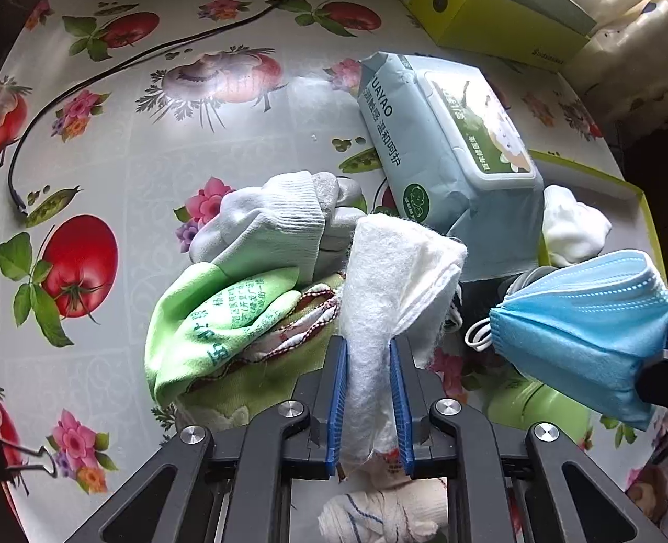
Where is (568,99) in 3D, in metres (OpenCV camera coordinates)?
(0.356, -0.268, 0.346)

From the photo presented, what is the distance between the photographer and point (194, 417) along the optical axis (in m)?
0.129

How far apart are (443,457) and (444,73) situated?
0.726ft

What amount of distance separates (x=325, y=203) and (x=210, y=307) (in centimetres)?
7.8

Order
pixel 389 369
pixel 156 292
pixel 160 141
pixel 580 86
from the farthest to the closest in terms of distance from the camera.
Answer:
pixel 580 86 → pixel 160 141 → pixel 156 292 → pixel 389 369

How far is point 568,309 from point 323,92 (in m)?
0.232

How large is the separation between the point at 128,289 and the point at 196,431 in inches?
5.22

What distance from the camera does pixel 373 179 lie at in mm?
220

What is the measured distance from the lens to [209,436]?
71 millimetres

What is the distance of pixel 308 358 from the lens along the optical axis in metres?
0.149

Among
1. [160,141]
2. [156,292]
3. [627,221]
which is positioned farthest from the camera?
[627,221]

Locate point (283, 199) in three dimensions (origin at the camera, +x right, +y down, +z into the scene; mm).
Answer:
(-25, -35, 153)

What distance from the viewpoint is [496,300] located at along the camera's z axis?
184 millimetres

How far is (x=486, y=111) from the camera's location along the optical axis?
0.576 ft

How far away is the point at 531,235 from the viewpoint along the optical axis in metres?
0.192

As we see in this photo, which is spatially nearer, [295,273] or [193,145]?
[295,273]

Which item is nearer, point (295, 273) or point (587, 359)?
point (587, 359)

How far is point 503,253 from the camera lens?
19.0 cm

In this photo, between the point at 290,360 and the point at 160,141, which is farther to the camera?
the point at 160,141

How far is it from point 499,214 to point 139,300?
0.222 m

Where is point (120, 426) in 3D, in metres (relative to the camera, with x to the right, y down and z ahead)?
(-0.131, 0.092, 0.145)

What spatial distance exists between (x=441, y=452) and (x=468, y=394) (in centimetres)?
14.9

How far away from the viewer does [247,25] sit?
239 millimetres
